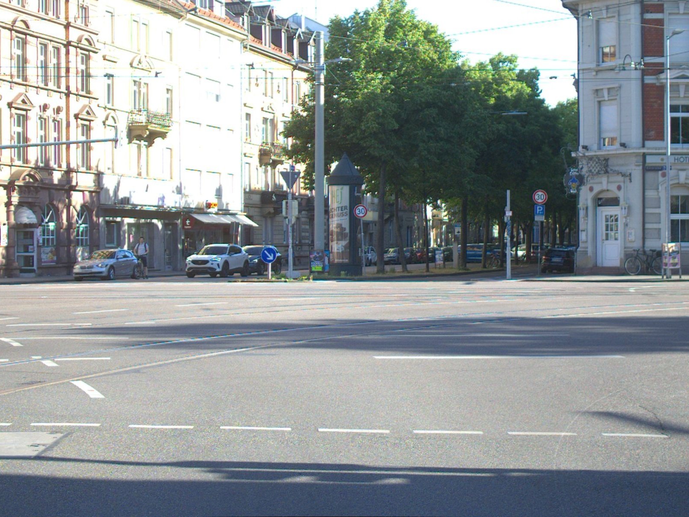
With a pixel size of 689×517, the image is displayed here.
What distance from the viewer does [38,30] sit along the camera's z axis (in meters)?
68.9

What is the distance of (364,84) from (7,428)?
190 ft

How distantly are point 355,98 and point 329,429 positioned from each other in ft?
185

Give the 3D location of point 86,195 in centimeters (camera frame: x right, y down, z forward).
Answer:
(-1287, -313, 7340)

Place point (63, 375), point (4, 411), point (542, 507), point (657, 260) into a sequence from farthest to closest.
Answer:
1. point (657, 260)
2. point (63, 375)
3. point (4, 411)
4. point (542, 507)

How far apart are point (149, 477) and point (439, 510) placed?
1.88 m

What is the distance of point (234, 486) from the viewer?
8.56 metres

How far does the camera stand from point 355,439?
10.7 metres

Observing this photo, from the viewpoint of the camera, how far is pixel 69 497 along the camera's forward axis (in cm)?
821

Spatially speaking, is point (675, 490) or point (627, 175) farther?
point (627, 175)

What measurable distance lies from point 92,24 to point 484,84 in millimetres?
20003

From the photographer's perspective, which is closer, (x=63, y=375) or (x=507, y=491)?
(x=507, y=491)

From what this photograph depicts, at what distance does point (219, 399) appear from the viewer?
12.8 meters

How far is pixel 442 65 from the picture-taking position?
231ft

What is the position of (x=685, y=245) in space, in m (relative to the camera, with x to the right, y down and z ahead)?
(12.13, -0.45, 52.74)

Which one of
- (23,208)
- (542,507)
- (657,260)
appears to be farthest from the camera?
(23,208)

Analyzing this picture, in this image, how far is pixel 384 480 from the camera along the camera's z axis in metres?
8.91

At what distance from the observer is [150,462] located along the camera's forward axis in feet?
30.7

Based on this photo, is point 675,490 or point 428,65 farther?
point 428,65

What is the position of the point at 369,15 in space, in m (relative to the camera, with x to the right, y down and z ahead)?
(1.21, -11.58, 70.69)

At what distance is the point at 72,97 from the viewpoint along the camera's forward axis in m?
72.5

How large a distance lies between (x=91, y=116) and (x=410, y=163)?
53.0 ft

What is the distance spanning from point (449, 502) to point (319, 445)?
209cm
